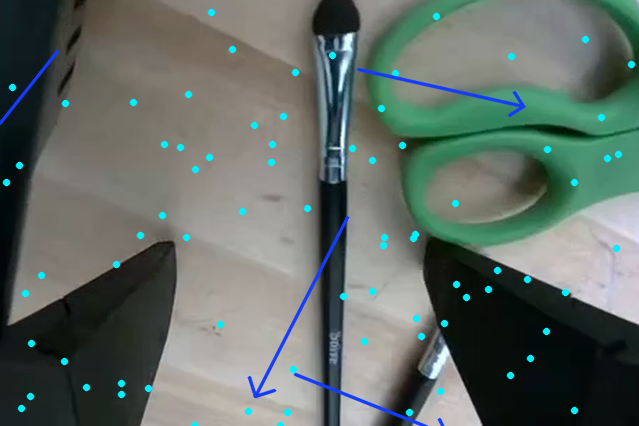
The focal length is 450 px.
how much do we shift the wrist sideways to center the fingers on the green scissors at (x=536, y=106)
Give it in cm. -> Right: 4.1 cm.
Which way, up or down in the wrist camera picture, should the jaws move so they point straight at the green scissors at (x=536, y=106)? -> Up.
